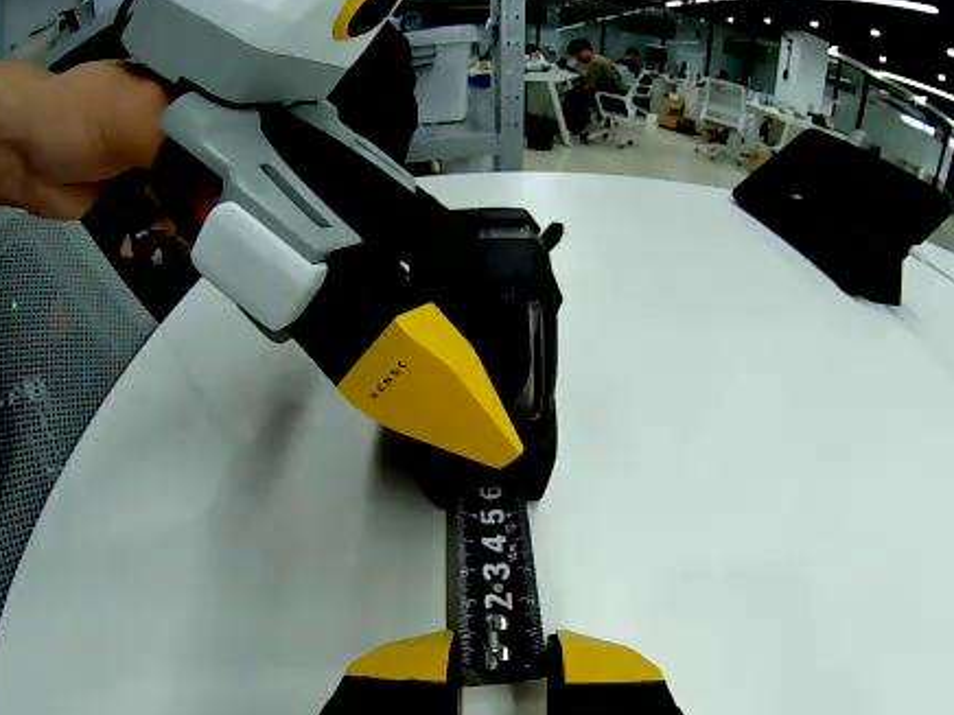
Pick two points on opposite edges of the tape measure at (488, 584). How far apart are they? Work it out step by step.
Physical span: about 2.4 cm
Edge pixels: (449, 590), (534, 579)
Apparent span = sqrt((534 - 449)^2 + (590 - 579)^2) = 86 px
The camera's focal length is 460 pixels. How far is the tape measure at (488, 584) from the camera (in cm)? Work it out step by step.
Distance from the camera = focal length * physical span / apparent span = 460 * 2.4 / 86 = 12.8 cm
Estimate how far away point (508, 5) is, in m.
0.645
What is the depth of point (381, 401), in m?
0.116
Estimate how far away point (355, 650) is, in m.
0.125
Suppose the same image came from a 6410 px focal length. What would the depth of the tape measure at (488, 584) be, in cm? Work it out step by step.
Distance from the camera = focal length * physical span / apparent span = 6410 * 2.4 / 86 = 178.9 cm
